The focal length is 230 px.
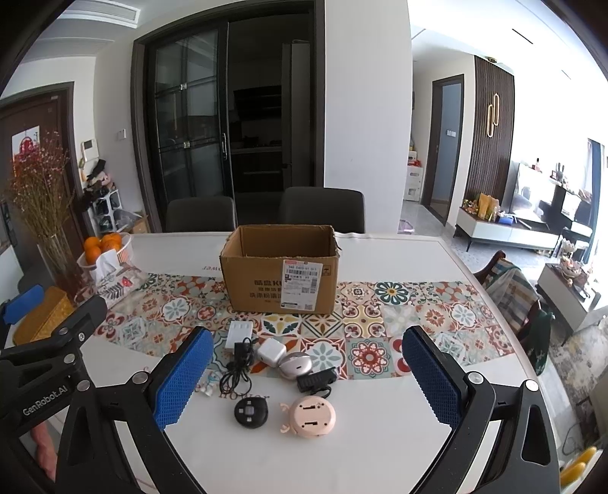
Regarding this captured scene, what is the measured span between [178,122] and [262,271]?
71.17 inches

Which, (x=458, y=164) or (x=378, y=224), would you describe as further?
(x=458, y=164)

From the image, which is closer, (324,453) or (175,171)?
(324,453)

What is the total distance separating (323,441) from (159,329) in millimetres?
439

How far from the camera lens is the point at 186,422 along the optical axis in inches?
11.57

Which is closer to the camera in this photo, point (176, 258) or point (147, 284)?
point (147, 284)

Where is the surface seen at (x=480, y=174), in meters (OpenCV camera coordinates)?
(2.096, -1.051, 2.123)

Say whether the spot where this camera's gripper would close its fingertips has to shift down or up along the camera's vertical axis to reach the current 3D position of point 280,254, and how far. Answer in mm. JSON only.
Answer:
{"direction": "up", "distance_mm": 55}

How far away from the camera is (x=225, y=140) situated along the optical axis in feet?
5.053

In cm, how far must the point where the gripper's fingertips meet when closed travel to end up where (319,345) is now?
35.6

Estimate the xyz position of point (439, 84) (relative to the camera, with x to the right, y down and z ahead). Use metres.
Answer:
(2.042, -2.735, 2.406)

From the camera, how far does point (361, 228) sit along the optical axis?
1.023 m

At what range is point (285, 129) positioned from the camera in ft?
5.405

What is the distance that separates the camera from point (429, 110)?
9.251 ft

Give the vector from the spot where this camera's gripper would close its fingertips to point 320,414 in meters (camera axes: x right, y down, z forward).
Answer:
(0.018, 0.195, 0.171)

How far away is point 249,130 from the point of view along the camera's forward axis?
128.69 inches

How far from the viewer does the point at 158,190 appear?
5.751ft

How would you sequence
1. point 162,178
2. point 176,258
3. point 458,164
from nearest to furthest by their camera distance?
point 176,258, point 162,178, point 458,164

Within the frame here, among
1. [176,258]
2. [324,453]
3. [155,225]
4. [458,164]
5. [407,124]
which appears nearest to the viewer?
[324,453]

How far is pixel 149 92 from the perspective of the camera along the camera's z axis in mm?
1242

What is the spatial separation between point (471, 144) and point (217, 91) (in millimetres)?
2665

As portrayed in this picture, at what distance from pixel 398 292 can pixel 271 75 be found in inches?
144.49

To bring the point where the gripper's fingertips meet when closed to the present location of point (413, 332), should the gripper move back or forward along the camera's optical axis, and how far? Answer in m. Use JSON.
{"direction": "back", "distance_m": 0.028}

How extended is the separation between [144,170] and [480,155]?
3534 mm

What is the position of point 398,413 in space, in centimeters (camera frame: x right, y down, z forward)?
(15.7, 26.0, 31.9)

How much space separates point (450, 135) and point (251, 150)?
128.13 inches

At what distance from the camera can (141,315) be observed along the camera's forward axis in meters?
0.498
